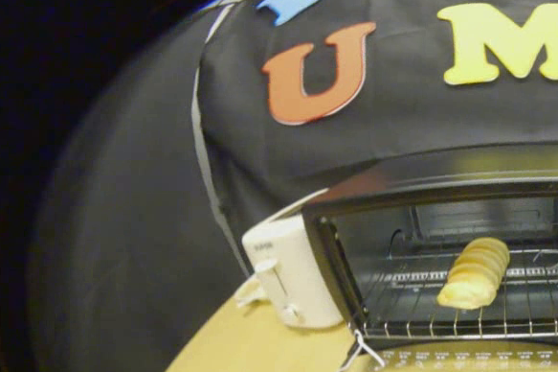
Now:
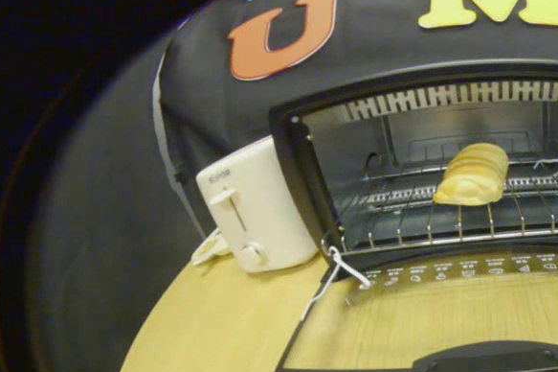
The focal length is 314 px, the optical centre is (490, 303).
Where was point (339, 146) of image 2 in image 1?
[365, 235]
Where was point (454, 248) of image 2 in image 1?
[452, 341]
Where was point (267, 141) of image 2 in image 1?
[301, 227]
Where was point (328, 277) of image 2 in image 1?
[353, 352]
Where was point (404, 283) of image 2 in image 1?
[411, 364]
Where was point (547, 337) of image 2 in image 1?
out of view
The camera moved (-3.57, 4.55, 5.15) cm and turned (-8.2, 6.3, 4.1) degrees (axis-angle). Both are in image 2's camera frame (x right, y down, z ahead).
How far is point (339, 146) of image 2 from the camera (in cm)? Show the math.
Same point in image 1: (365, 235)
Lens distortion: too large to triangulate
Estimated depth ≈ 21.4 cm
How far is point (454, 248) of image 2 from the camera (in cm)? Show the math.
Same point in image 1: (452, 341)
Lens distortion: too large to triangulate
Estimated depth ≈ 23.8 cm
